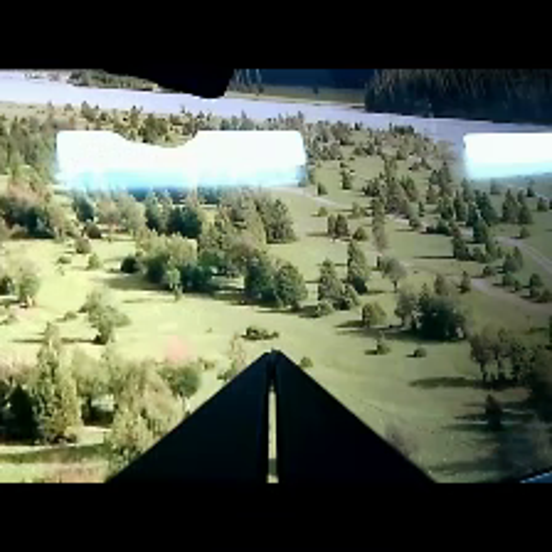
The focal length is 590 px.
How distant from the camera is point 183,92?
0.436 meters
